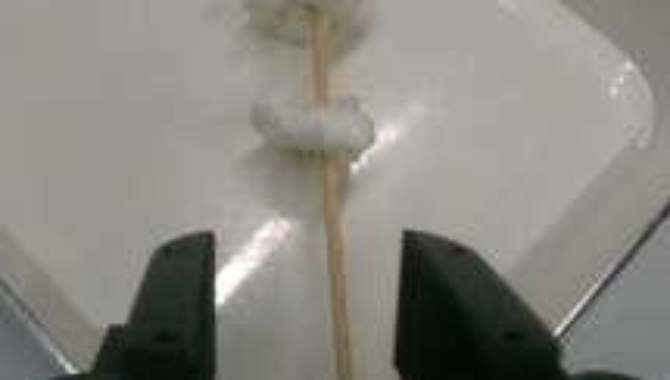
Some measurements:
Report the point-to-point distance between the spot at (88, 32) and the spot at (503, 98). Give it in centimetres. Leave out the unit.
Answer: 9.5
Checking: how far is the spot at (503, 98) from my camera right now? Give it in centimetres. Leave out the unit.
Answer: 16.3
What's the camera depth reading for the spot at (568, 350)? Give it in centimetres. Leave out the unit.
Answer: 14.1
Tell me how far it is between the spot at (528, 101) and the spot at (20, 309). Give it in centimetres. Leave out the unit.
Answer: 11.8
Out of the spot at (95, 48) and the spot at (20, 309), which is closer in?
Answer: spot at (20, 309)
What's the distance to the spot at (213, 194) from the camera position? Give it in centimetres. Leave out the unit.
Answer: 13.7
Determine whether the spot at (528, 101) is located at a distance greater than 30 cm from the camera. (Y/N)
Answer: N
